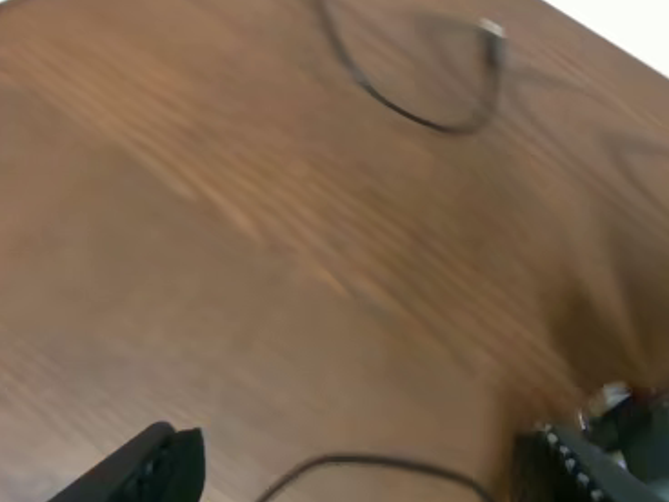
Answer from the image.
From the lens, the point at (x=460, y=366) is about 434 millimetres away.
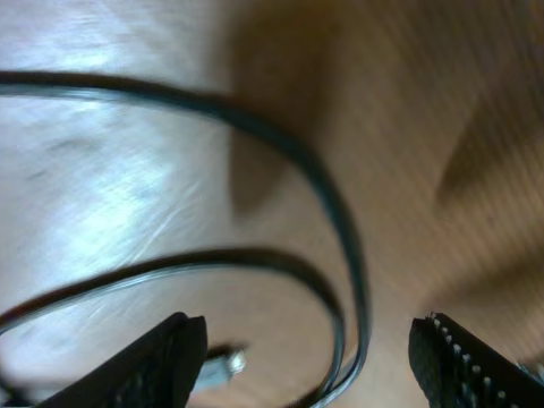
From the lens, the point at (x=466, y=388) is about 69 millimetres away.
